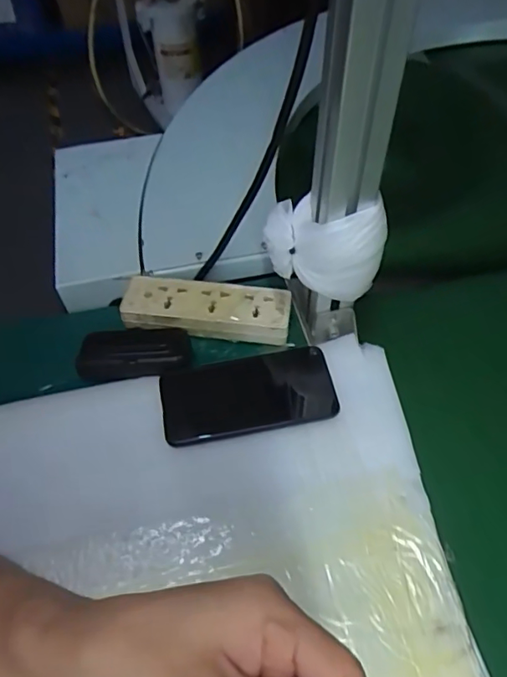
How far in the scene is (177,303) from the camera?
21.35 inches

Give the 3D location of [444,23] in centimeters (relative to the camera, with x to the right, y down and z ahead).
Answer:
(32.8, -54.0, 91.4)

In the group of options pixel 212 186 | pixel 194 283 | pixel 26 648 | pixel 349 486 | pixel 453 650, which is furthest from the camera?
pixel 212 186

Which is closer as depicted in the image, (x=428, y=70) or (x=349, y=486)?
(x=349, y=486)

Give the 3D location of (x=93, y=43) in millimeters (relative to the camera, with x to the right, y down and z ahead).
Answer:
(-640, -1177, 2128)

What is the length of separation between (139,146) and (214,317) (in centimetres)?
32.0

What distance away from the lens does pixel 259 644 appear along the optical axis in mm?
199

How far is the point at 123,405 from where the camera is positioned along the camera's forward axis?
494mm

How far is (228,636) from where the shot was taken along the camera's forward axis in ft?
0.65

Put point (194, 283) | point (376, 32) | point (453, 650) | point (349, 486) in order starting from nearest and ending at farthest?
point (376, 32), point (453, 650), point (349, 486), point (194, 283)

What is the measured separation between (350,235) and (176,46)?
6.298 ft

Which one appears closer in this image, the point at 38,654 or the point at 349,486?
the point at 38,654

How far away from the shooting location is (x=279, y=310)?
542mm

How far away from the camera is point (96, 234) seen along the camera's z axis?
712mm

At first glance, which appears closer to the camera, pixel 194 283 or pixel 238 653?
pixel 238 653

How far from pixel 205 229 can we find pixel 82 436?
1.473 ft

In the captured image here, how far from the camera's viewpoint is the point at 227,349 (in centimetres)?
56.0

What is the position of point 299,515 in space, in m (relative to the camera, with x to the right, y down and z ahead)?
(0.038, 0.146, 0.439)

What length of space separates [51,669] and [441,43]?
102.3 cm

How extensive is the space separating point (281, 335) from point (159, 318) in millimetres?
124

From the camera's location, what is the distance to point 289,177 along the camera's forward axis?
0.70m

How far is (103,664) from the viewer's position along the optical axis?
19.5 centimetres

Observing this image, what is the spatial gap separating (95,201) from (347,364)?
0.41 meters
